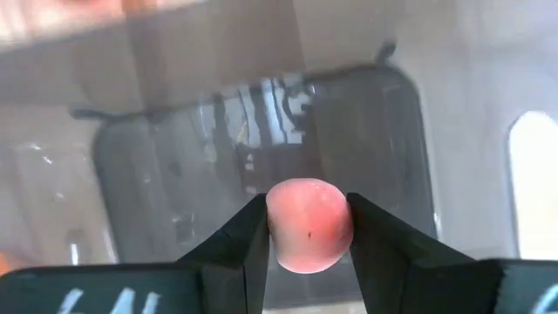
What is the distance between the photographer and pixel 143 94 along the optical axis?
0.487 feet

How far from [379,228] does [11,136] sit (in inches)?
8.02

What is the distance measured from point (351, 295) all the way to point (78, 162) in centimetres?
16.7

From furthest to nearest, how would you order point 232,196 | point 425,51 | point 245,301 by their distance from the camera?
1. point 232,196
2. point 425,51
3. point 245,301

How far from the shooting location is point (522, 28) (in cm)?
12.5

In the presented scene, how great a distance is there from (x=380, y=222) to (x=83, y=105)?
0.534 feet

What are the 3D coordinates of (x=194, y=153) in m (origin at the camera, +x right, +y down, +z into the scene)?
(-0.048, -0.002, 0.150)

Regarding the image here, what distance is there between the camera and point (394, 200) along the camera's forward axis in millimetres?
141

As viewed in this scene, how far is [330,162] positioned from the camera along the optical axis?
0.142 metres

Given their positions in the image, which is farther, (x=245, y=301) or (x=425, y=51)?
(x=425, y=51)

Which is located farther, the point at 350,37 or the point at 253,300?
the point at 350,37

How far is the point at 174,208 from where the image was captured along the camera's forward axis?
155mm

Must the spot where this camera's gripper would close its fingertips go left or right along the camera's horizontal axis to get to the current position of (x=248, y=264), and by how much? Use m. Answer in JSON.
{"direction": "left", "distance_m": 0.019}

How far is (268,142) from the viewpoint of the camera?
144 mm

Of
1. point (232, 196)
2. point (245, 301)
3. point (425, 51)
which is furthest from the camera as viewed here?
point (232, 196)

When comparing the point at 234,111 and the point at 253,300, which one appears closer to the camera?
the point at 253,300

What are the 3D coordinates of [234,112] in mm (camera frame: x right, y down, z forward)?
(-26, -23, 144)

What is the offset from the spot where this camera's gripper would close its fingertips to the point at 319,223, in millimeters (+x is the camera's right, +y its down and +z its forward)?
(1, 3, -18)

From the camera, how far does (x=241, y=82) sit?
142 millimetres

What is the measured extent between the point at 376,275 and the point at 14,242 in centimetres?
21.2

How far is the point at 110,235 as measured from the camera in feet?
0.529

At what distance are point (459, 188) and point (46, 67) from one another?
22.6cm

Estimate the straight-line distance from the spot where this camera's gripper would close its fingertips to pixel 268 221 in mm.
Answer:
25

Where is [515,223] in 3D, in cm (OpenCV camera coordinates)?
(11.2, 3.2, 13.6)

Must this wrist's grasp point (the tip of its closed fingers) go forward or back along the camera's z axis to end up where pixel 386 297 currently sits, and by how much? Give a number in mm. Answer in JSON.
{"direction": "back", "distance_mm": 38}

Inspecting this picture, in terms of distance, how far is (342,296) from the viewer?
0.150 meters

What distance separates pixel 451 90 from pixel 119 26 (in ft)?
0.553
